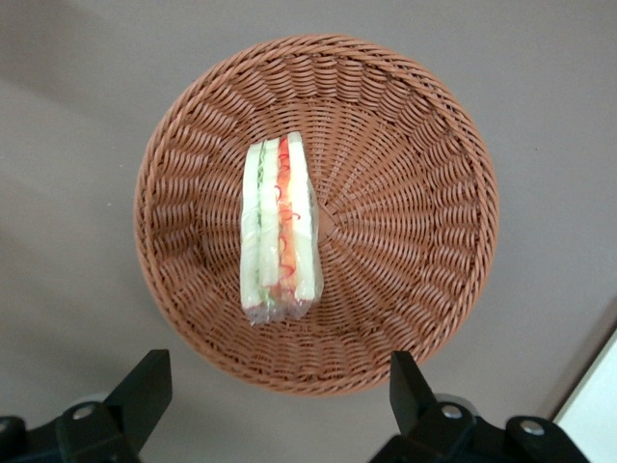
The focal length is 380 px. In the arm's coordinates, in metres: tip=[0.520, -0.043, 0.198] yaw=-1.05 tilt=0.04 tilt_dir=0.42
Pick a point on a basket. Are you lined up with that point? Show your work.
Basket: at (405, 203)
Spot straight below the gripper: (290, 304)
Gap right in the picture ≈ 0.099 m
Gap up in the picture ≈ 0.060 m
Picture right, in the arm's axes = (cos(yaw), sin(yaw)) = (cos(-1.05), sin(-1.05)) = (0.498, -0.867)
Picture up, in the arm's axes = (-sin(yaw), cos(yaw)) = (0.867, 0.498)
Move = gap right * picture right + gap up * picture up = 0.099 * (0.498, -0.867) + 0.060 * (0.867, 0.498) = (0.101, -0.056) m
Goal = tip + move = (0.520, -0.043) + (0.101, -0.056) = (0.621, -0.099) m
Distance to move = sqrt(0.101^2 + (-0.056)^2) = 0.115 m
Lined up (within 0.02 m)? 0.115 >= 0.02, so no
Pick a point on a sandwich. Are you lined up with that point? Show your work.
Sandwich: at (277, 227)
Spot straight below the gripper: (290, 304)
Gap right in the picture ≈ -0.010 m
Gap up in the picture ≈ 0.047 m
Picture right, in the arm's axes = (cos(yaw), sin(yaw)) = (cos(-1.05), sin(-1.05)) = (0.498, -0.867)
Picture up, in the arm's axes = (-sin(yaw), cos(yaw)) = (0.867, 0.498)
Move = gap right * picture right + gap up * picture up = -0.010 * (0.498, -0.867) + 0.047 * (0.867, 0.498) = (0.036, 0.032) m
Goal = tip + move = (0.520, -0.043) + (0.036, 0.032) = (0.556, -0.011) m
Distance to move = sqrt(0.036^2 + 0.032^2) = 0.048 m
Lined up (within 0.02 m)? 0.048 >= 0.02, so no
